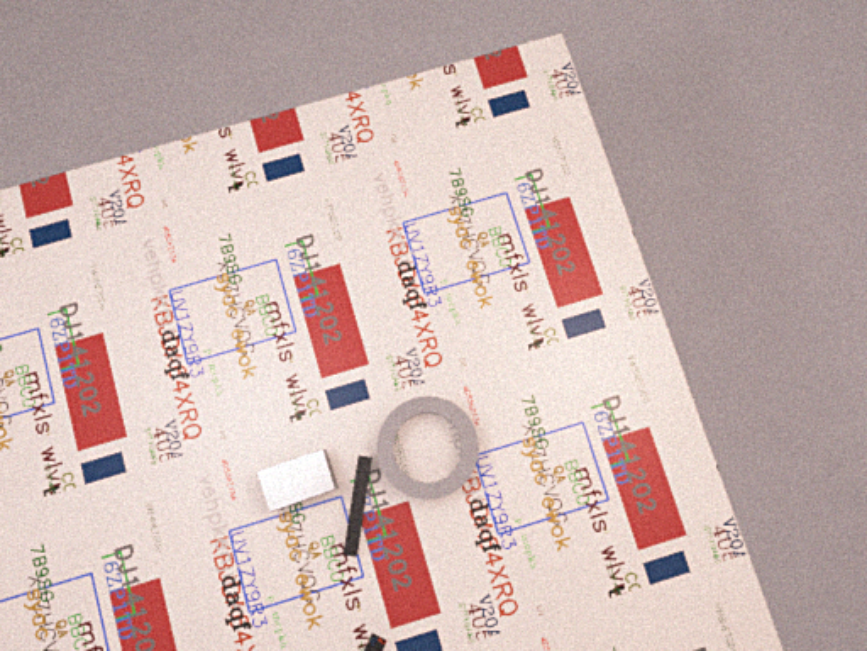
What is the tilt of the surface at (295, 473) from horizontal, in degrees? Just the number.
0
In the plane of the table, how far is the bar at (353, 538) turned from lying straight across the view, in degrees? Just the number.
82
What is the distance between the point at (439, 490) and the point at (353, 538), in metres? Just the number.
0.11
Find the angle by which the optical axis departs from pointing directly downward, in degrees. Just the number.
10
